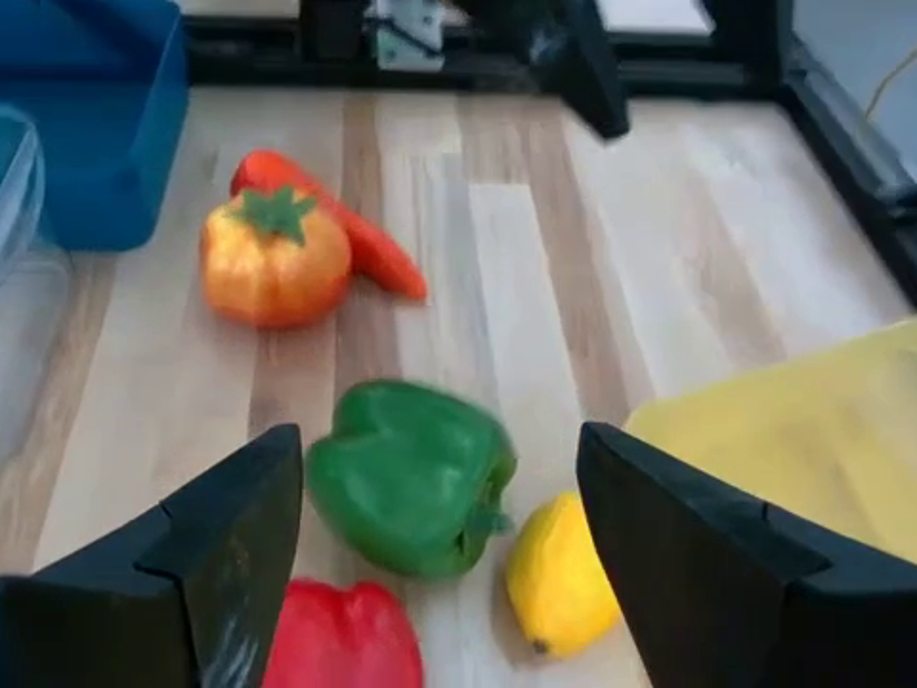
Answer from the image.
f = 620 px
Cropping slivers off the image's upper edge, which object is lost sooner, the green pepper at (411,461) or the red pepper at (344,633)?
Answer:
The green pepper
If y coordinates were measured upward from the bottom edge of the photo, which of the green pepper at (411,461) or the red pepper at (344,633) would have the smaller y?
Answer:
The red pepper
